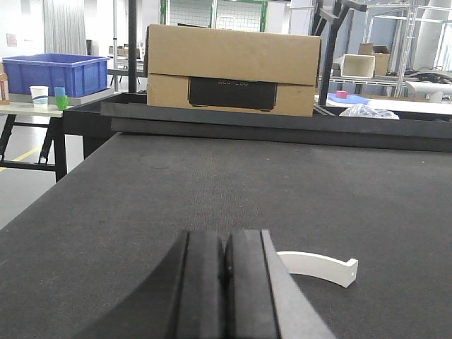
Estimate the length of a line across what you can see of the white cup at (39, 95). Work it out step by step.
Real size ≈ 7.1 cm
Endpoints: (39, 86), (39, 104)
Size in the image = 104 − 86 = 18 px
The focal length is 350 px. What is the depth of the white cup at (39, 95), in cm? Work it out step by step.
Depth = focal length × real size / size in the image = 350 × 7.1 / 18 = 138.1 cm
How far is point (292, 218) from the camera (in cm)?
52.4
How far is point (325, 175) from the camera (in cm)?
72.4
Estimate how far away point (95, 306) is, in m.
0.325
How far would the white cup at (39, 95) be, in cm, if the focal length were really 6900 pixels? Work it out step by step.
Depth = focal length × real size / size in the image = 6900 × 7.1 / 18 = 2721.7 cm
